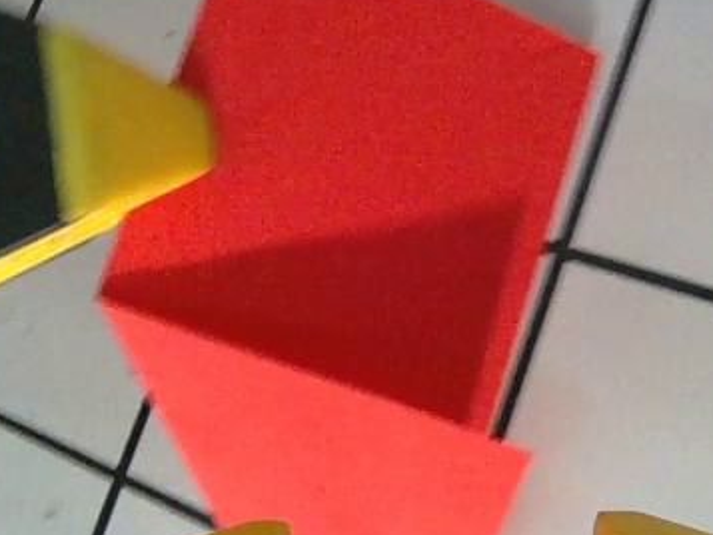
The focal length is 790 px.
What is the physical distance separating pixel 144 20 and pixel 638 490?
0.677 feet

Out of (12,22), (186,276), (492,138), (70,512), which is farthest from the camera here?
(70,512)

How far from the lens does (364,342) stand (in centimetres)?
17.9

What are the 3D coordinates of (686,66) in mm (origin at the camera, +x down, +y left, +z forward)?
(-52, -85, 197)

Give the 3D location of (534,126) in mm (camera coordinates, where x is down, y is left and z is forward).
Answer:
(-36, -45, 196)

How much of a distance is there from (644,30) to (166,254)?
5.29 inches

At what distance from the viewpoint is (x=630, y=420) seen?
18.6 centimetres

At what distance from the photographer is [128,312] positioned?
0.165 metres

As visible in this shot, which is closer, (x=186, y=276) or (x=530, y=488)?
(x=186, y=276)

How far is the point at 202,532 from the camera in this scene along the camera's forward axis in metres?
0.221

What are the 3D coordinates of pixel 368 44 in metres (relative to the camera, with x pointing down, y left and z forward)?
(-0.051, -0.003, 0.181)

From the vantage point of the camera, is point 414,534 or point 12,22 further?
point 414,534

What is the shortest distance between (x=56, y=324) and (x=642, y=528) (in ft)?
0.690

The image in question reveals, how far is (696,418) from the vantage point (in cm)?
18.0

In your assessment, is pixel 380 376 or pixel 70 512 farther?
pixel 70 512

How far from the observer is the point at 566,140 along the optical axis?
0.656 ft

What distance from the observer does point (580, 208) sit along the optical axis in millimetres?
200

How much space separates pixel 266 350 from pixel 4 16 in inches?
3.16

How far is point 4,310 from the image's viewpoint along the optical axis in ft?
0.852

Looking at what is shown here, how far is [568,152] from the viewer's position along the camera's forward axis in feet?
0.656

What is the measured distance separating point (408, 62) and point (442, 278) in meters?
0.051

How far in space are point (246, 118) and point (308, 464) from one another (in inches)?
3.08

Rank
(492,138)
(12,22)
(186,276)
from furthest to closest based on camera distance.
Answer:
(492,138) → (186,276) → (12,22)
